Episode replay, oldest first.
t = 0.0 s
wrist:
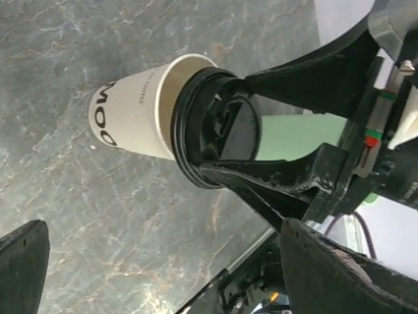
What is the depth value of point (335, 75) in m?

It's roughly 0.282 m from the lens.

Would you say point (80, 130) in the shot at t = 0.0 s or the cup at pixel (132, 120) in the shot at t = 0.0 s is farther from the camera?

point (80, 130) in the shot at t = 0.0 s

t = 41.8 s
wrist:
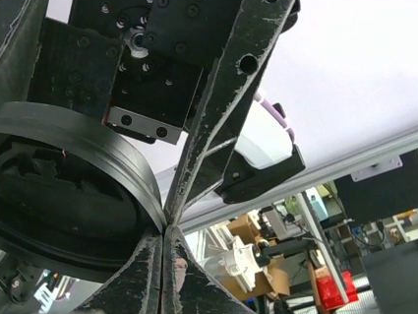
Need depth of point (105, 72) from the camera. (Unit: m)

Somewhere near 0.213 m.

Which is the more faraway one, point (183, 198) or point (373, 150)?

My answer is point (373, 150).

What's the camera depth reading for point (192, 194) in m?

Point (192, 194) sits about 0.179 m away.

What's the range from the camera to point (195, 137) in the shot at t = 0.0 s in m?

About 0.292 m from the camera.

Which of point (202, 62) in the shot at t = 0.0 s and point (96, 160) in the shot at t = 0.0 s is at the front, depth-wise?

Point (202, 62) in the shot at t = 0.0 s is closest.

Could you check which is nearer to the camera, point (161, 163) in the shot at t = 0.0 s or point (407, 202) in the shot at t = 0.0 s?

That's point (407, 202) in the shot at t = 0.0 s.

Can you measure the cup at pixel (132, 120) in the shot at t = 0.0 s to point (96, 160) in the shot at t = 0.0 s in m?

It's about 0.086 m.

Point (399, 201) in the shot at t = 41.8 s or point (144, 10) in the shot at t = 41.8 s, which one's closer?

Point (144, 10) in the shot at t = 41.8 s sits closer.

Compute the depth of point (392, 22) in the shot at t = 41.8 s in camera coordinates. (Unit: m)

Close to 0.785 m.

